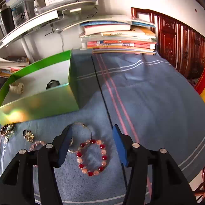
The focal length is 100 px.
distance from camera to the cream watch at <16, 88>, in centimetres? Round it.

23cm

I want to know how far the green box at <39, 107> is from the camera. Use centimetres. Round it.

17cm

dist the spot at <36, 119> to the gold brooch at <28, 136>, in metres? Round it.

0.05m

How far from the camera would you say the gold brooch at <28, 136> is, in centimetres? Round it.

15cm

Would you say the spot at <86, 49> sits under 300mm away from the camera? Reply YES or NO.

NO

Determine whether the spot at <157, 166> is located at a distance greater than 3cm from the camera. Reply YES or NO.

YES

